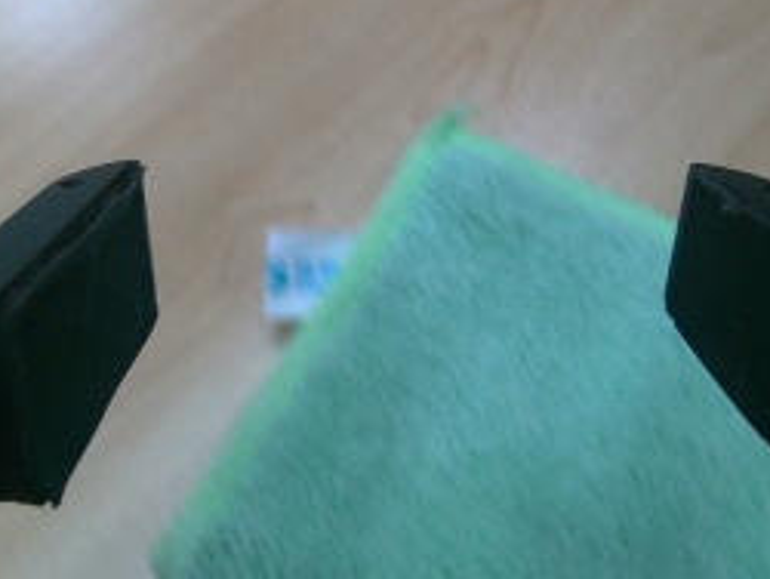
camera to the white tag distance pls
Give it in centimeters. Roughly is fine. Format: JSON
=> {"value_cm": 17}
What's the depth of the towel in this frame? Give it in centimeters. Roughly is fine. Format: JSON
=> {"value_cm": 15}
